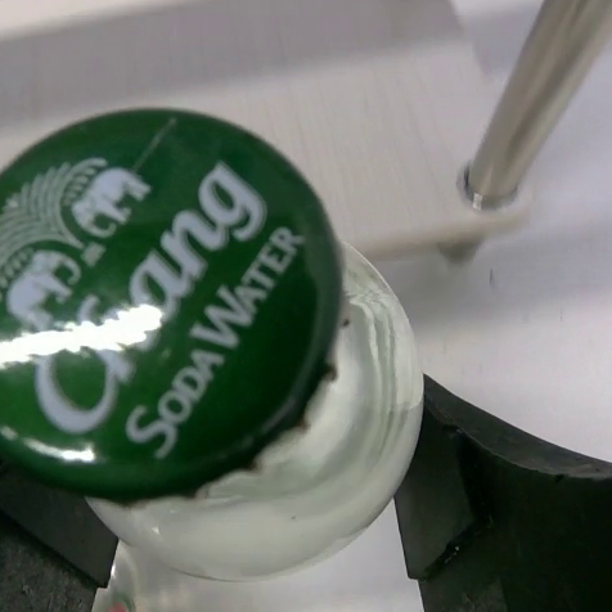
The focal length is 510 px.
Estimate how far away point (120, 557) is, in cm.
6.3
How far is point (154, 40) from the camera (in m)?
0.30
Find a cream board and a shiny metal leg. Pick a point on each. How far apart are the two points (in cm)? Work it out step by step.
Cream board: at (365, 88), depth ≈ 27.8 cm
Shiny metal leg: at (574, 26), depth ≈ 16.5 cm
Difference across the image ≈ 5.7 cm
Depth difference = 27.8 - 16.5 = 11.3 cm
Total distance = sqrt(difference across the image^2 + depth difference^2) = sqrt(5.7^2 + 11.3^2) = 12.7 cm
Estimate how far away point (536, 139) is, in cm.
21.5
